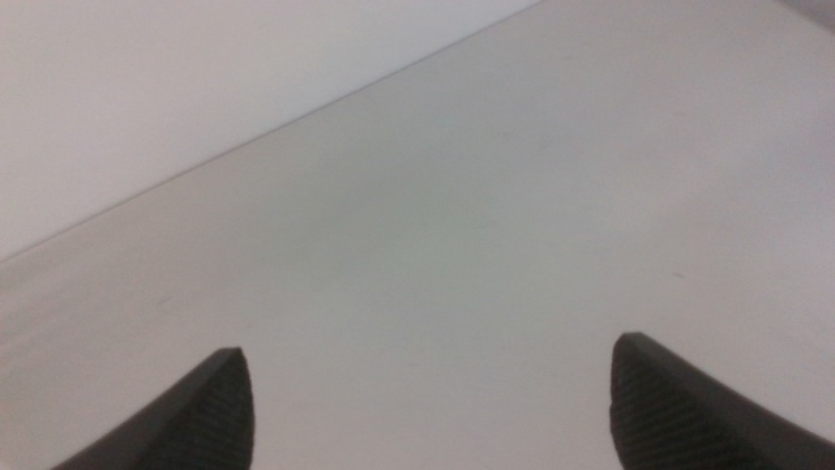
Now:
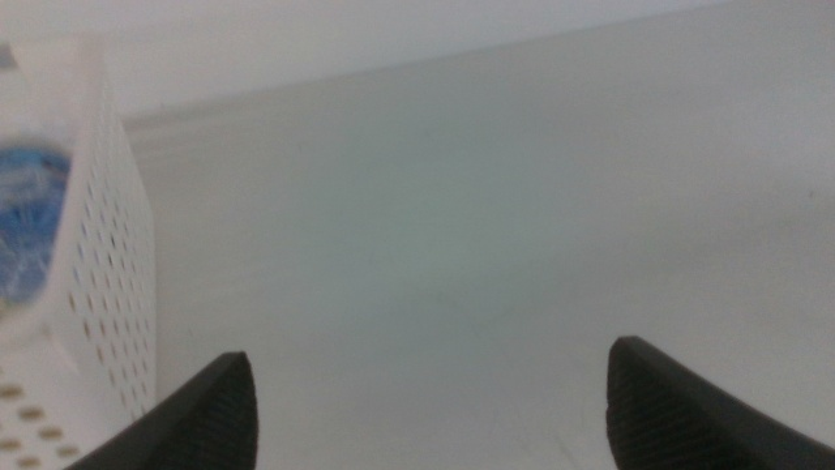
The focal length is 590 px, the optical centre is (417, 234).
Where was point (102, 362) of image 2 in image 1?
out of view
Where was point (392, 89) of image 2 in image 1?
[273, 179]
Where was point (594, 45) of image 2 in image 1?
[477, 78]
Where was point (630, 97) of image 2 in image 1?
[527, 161]
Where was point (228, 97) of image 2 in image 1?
[83, 237]
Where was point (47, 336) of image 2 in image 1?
out of view
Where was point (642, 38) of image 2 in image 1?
[524, 62]
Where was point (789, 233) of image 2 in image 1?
[702, 345]
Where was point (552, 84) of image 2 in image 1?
[445, 150]
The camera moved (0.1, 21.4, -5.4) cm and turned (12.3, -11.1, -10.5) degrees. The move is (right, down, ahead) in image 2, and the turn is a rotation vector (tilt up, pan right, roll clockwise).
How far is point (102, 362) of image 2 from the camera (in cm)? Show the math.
Match in image 1: out of view, so can't triangulate
Depth by eye ≈ 25.0 cm
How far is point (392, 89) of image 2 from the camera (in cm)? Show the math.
Match in image 1: (273, 179)
Lens distortion: small
Without the rotation = (273, 179) rotated by (-12.3, 11.1, 10.5) degrees = (390, 291)
Disparity in y = 291 − 89 = 202 px
Pixels from centre = 291 − 234 = 57 px
Depth = (focal length × move down − pixels from centre × move ahead) ÷ disparity = (590 × 21.4 − 57 × (-5.4)) ÷ 202 = (12626 − (-307.8)) ÷ 202 = 12933.8 ÷ 202 = 64.0 cm
